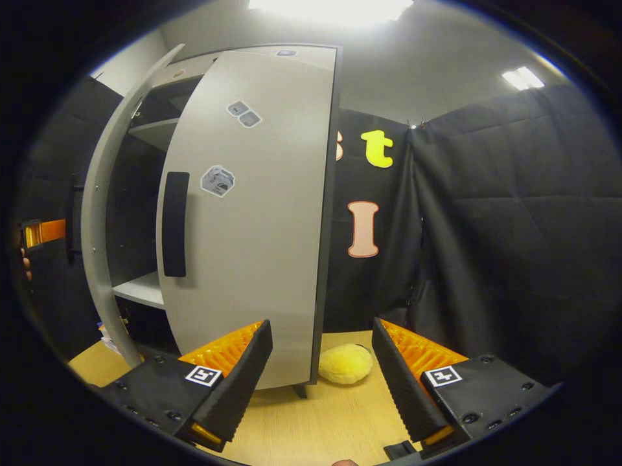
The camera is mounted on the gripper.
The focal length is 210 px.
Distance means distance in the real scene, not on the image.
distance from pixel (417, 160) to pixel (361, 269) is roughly 835mm
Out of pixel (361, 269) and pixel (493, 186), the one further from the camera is pixel (361, 269).
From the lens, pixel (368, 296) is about 1134mm away.
